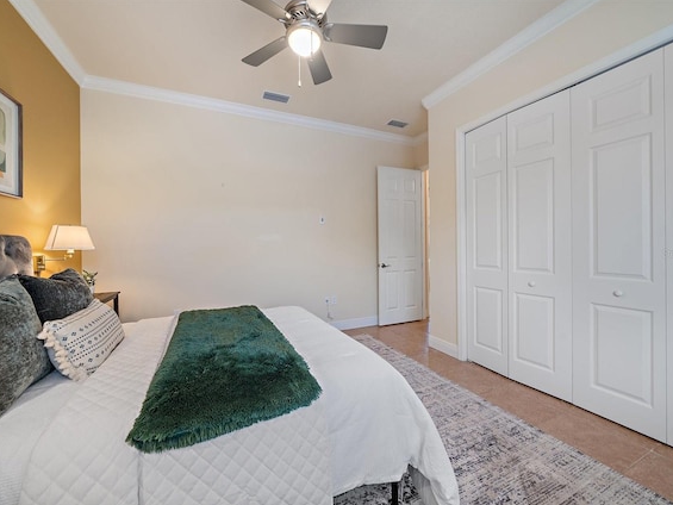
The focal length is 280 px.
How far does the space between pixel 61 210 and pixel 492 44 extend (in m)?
3.89

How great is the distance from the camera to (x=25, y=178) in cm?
191

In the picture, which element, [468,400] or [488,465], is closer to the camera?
[488,465]

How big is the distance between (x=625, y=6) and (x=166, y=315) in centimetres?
437

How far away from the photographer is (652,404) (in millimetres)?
1717

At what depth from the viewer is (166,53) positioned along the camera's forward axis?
231cm

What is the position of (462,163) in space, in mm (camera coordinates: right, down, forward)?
(1243, -882, 2828)

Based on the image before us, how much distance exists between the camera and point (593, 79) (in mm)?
1943

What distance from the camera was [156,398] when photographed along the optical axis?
3.03ft

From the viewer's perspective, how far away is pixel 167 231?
2.95 metres

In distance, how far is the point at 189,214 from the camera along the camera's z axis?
3040 millimetres

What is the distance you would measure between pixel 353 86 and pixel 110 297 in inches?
119

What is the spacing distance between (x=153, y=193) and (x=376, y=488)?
3.18 metres

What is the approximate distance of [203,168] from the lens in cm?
309

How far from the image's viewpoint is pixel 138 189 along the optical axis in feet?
9.32

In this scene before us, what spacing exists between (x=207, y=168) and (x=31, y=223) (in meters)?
1.57

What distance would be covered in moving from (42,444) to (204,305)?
2.40 metres

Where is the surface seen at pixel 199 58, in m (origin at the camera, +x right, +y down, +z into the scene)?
(-1.20, -1.69, 2.40)

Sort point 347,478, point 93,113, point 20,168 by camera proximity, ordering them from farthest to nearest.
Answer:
1. point 93,113
2. point 20,168
3. point 347,478

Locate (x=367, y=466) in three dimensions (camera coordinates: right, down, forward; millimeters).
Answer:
(118, 842, 1105)

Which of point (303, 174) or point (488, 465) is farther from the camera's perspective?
point (303, 174)

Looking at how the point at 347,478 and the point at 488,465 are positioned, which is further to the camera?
the point at 488,465

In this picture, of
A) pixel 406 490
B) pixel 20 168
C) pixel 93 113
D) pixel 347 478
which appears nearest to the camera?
pixel 347 478
